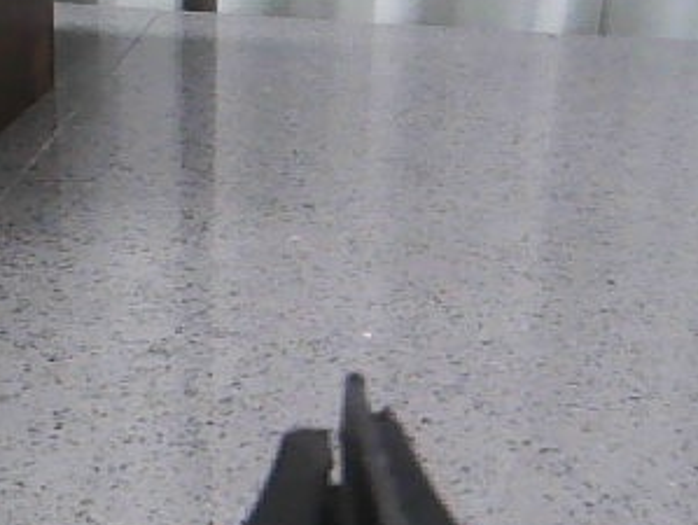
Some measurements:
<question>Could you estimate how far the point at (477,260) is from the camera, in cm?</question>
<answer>43</answer>
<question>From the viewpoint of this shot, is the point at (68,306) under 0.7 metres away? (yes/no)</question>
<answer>yes</answer>
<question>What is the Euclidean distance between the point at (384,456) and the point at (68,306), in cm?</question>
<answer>29</answer>
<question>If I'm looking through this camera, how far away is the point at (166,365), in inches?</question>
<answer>14</answer>
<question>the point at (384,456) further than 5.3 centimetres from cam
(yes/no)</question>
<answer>yes</answer>
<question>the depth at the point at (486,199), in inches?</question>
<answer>19</answer>
